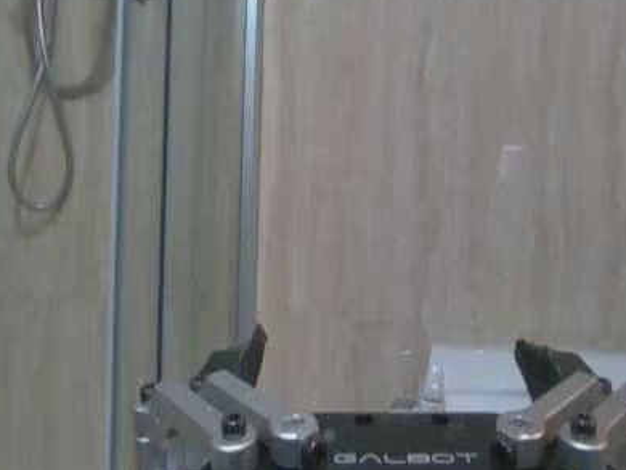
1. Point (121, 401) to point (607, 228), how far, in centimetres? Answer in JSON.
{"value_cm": 93}
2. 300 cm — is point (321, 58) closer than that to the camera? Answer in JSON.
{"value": true}
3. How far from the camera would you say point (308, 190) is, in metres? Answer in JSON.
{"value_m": 1.11}
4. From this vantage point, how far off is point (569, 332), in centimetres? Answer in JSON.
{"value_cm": 104}
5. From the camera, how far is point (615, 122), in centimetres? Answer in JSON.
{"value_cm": 102}
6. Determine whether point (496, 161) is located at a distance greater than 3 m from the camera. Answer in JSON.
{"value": false}
